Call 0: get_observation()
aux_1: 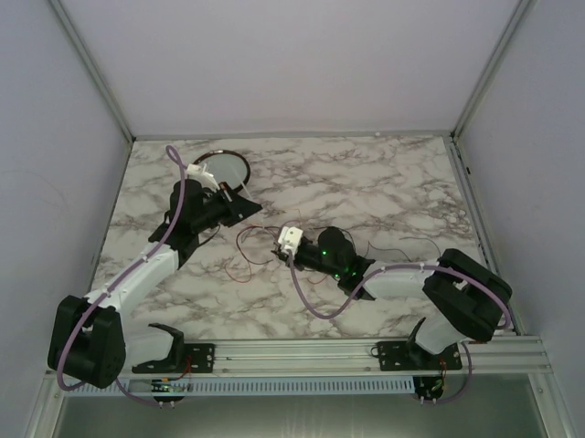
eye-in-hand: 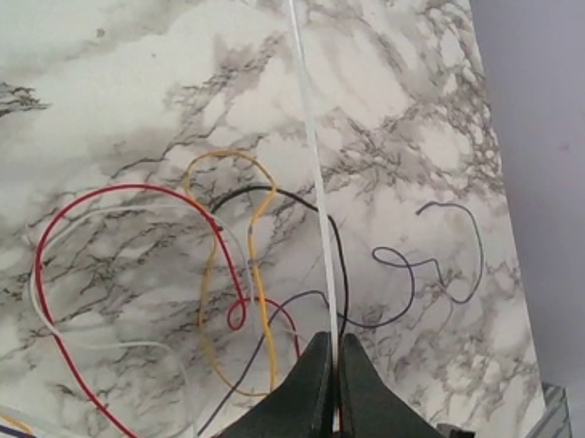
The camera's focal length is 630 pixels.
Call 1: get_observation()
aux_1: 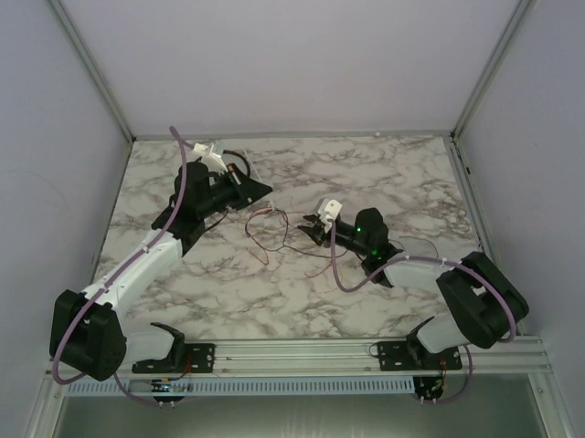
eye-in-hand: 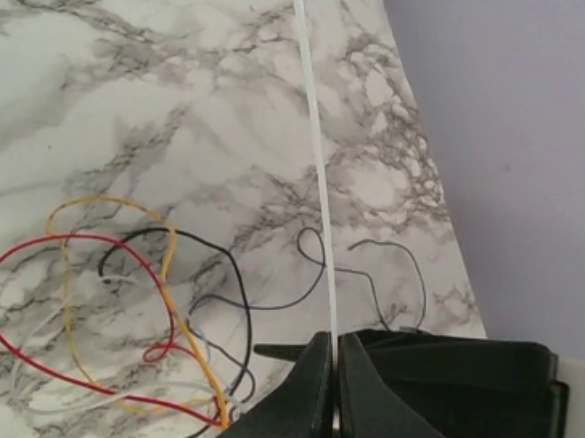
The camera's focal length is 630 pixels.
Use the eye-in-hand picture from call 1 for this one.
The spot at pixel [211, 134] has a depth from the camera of 49.2 cm.
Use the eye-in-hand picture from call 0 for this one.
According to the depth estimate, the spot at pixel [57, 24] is 32.8 cm from the camera.
